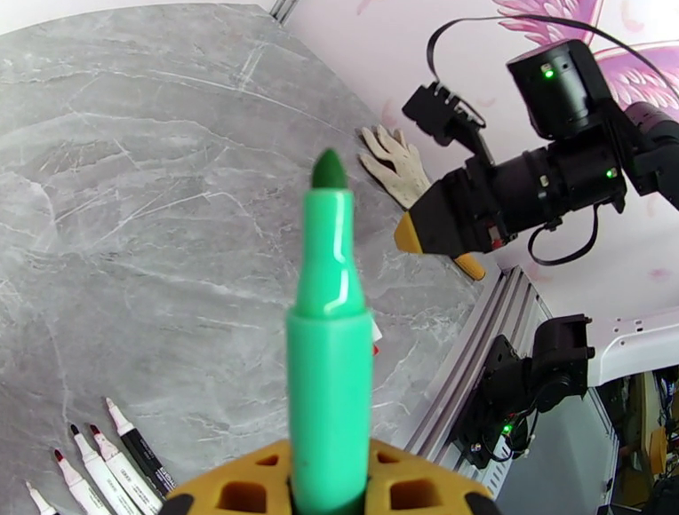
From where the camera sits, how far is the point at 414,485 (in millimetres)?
61

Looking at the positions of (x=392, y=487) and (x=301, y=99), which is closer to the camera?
(x=392, y=487)

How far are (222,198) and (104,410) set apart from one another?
224mm

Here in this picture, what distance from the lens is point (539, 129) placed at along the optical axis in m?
0.230

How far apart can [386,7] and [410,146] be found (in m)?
0.283

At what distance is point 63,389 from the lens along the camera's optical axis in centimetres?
18.7

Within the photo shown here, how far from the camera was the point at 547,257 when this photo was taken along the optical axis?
61.3 centimetres

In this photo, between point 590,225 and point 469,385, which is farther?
point 590,225

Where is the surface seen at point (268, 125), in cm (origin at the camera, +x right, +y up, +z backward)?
(-8.7, 16.5, -44.2)

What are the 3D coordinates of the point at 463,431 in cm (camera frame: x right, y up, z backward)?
(13.6, -18.8, -35.8)

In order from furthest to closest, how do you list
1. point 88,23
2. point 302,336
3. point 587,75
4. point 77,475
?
point 88,23 → point 587,75 → point 77,475 → point 302,336

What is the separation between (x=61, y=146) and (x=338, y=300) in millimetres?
354

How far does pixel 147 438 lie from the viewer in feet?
0.680

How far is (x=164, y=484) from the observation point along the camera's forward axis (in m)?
0.186

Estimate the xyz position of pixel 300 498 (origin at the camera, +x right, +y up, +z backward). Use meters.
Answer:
(-0.007, -0.044, -0.057)

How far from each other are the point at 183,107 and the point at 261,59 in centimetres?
21.1

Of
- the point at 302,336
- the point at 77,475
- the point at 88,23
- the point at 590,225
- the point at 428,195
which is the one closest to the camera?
the point at 302,336

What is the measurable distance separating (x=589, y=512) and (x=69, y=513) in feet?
2.568

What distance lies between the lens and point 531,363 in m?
0.382

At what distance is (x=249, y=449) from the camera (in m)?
0.244

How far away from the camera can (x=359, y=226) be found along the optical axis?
17.28 inches

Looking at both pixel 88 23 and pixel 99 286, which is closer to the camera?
pixel 99 286
